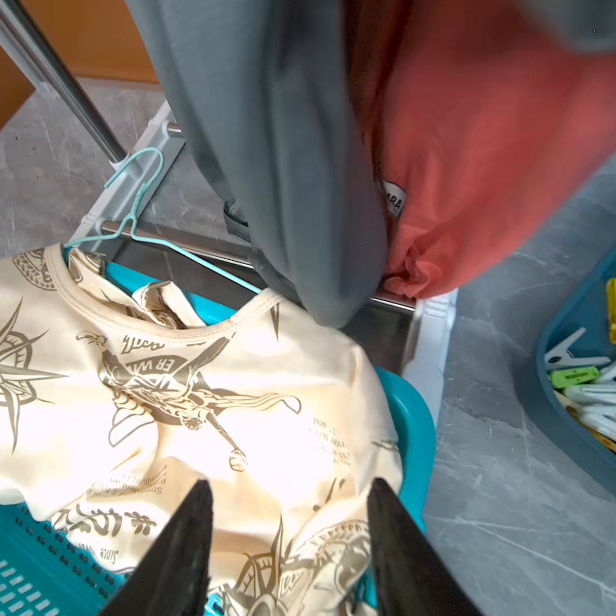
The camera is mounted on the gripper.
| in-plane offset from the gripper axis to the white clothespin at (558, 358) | 217 millimeters right, 76 millimeters down |
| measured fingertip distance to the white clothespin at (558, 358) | 287 millimeters |
